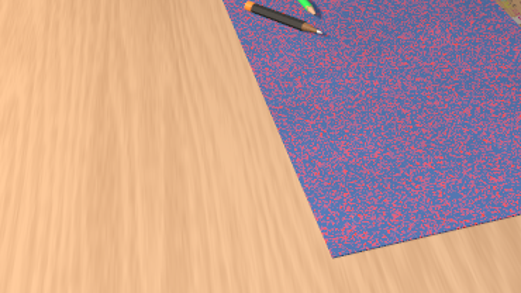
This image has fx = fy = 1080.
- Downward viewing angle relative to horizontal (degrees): 32
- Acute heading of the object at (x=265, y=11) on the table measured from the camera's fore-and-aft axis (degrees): 37
